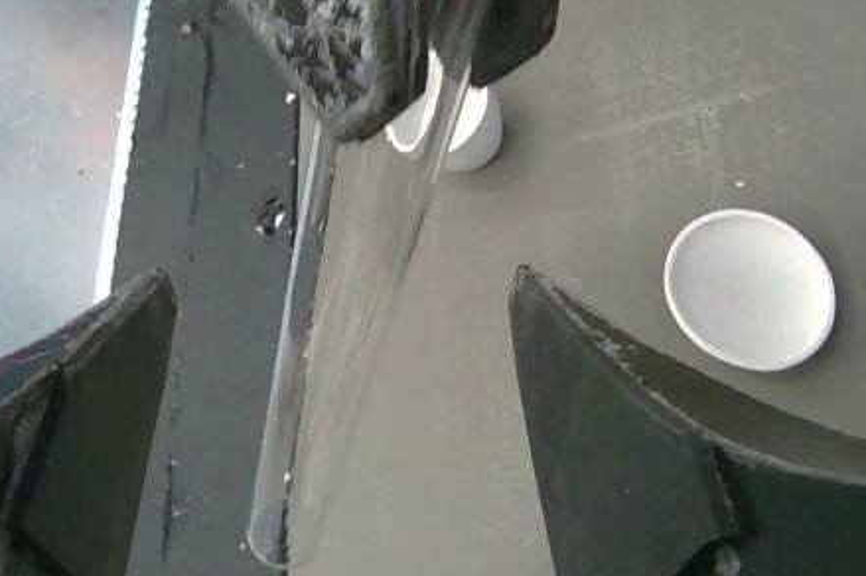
Using clock directions with 12 straight ahead, is the small white cup-like dish at (x=748, y=287) nearer 3 o'clock or 9 o'clock for someone behind the camera facing the same way? Format: JSON
Answer: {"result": "3 o'clock"}
Suppose the arm on whichever side of the frame is closer handles the small white cup-like dish at (x=748, y=287). Is that the right-side arm? Format: JSON
Answer: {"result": "yes"}
